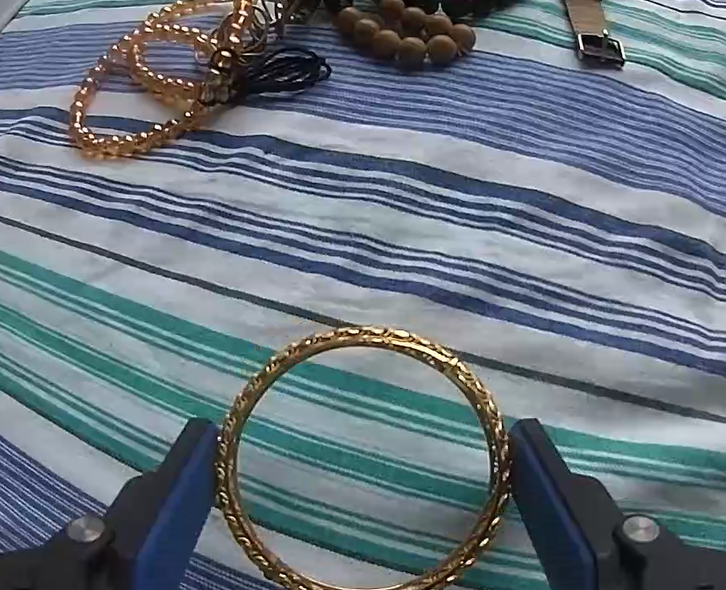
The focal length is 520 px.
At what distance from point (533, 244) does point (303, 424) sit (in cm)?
8.6

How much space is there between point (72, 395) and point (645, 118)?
225 millimetres

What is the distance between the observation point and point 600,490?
0.284 feet

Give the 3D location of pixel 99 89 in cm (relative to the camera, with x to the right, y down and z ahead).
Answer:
(-12.2, -9.4, 20.3)

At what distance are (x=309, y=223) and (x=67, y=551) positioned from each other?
0.394ft

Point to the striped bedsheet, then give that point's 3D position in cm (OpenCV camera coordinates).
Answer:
(665, 244), at (9.7, -1.6, 14.5)

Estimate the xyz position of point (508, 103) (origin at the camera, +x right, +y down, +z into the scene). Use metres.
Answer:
(0.053, -0.070, 0.174)

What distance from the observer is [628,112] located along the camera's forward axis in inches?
6.64

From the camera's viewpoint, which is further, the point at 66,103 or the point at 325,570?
the point at 66,103

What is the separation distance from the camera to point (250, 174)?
0.17m

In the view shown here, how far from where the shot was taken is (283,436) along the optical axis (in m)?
0.14

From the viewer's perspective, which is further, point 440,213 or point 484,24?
point 484,24

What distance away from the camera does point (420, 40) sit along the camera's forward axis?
0.597ft

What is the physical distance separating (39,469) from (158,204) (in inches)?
3.97

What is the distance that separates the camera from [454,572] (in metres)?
0.11

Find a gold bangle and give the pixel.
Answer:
(363, 467)

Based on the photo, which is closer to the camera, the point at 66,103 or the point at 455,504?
the point at 455,504

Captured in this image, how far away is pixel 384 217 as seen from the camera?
159 millimetres

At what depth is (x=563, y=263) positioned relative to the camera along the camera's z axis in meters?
0.15
